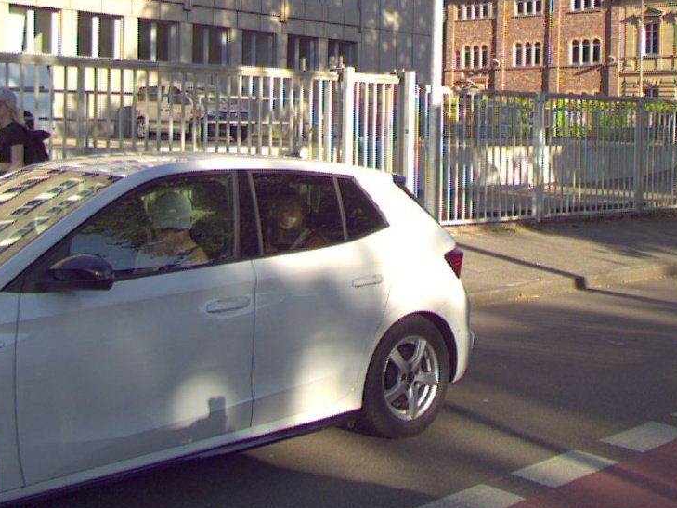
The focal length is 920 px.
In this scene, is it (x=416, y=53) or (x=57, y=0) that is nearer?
(x=57, y=0)

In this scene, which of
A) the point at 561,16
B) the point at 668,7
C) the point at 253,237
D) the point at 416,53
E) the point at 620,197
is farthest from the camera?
the point at 561,16

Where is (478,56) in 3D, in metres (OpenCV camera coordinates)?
(10.84, -14.73, 70.45)

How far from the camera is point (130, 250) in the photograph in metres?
4.70

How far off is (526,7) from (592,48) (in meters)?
6.01

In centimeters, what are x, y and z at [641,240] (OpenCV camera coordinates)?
(397, -19, 1226)

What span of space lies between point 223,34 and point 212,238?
30534 mm

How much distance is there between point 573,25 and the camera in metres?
62.8

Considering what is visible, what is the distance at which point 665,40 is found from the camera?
58478 mm

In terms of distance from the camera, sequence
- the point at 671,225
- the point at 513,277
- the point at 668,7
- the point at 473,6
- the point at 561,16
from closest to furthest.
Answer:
the point at 513,277 < the point at 671,225 < the point at 668,7 < the point at 561,16 < the point at 473,6

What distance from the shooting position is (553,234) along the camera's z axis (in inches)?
491

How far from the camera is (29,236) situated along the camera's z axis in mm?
3581

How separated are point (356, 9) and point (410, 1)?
3799mm

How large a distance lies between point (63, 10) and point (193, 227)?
26518 mm

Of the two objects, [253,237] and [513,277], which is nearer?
[253,237]

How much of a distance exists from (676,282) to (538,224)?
143 inches

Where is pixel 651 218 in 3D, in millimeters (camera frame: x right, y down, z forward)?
(4892, -544, 14586)

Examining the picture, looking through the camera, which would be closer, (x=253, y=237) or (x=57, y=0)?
(x=253, y=237)

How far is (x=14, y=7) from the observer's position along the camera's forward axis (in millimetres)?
27922

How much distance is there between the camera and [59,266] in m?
5.16

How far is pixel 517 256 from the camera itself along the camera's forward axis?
34.7 ft

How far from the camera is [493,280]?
30.1 feet

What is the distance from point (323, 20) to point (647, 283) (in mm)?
29004
